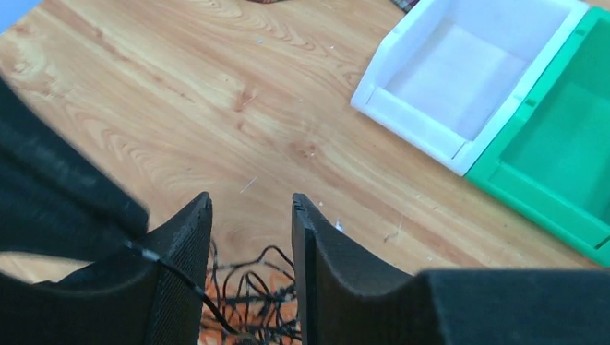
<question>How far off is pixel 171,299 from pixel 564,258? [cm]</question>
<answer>36.8 centimeters</answer>
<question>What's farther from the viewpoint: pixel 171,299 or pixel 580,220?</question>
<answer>pixel 580,220</answer>
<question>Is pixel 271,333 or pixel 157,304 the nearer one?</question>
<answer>pixel 157,304</answer>
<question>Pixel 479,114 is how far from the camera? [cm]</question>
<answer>40.5 centimeters</answer>
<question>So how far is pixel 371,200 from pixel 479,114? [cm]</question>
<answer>14.2 centimeters</answer>
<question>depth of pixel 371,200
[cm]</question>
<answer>37.4 centimeters</answer>
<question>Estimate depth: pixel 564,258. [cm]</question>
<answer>35.5 centimeters</answer>
